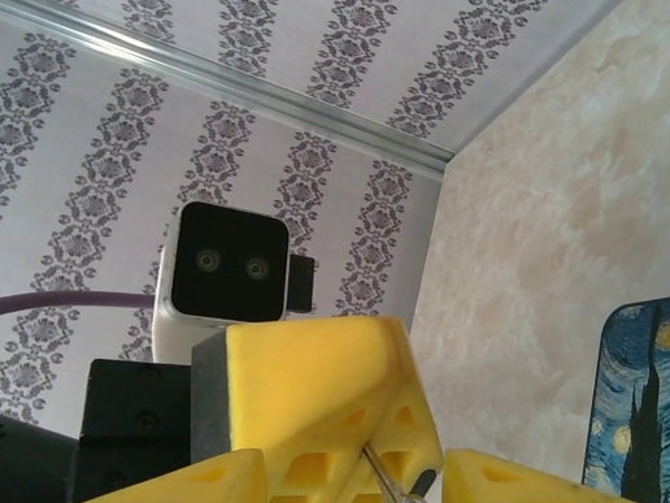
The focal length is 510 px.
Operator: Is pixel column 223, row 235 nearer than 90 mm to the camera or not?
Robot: No
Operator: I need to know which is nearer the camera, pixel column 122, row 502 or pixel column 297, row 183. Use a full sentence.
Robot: From the camera's viewpoint, the closer of pixel column 122, row 502 and pixel column 297, row 183 is pixel column 122, row 502.
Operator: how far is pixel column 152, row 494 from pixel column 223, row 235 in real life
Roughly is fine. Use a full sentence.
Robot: Pixel column 223, row 235 and pixel column 152, row 494 are 123 mm apart.
